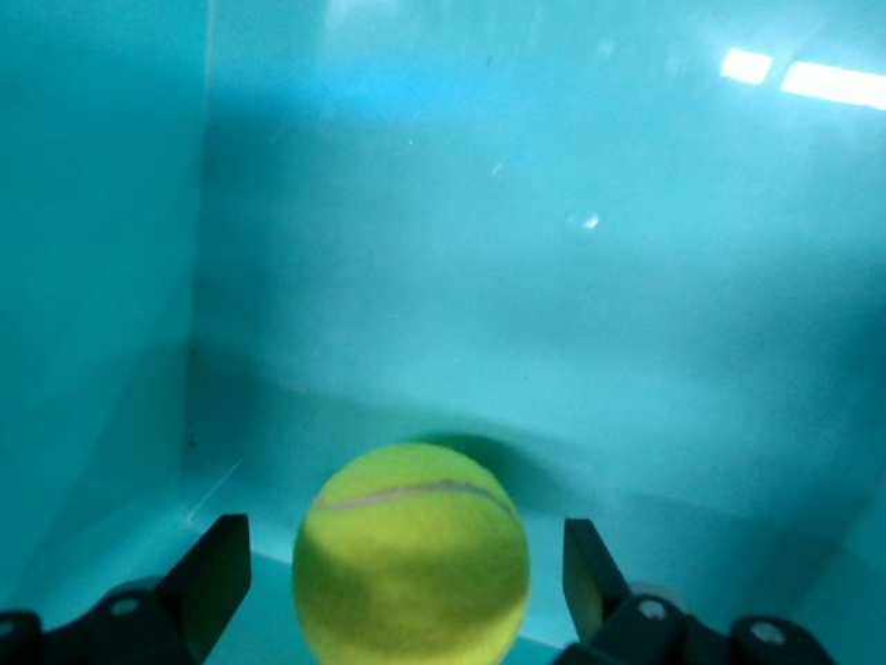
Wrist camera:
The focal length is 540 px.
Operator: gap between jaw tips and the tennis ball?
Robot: About 36 millimetres straight-line.
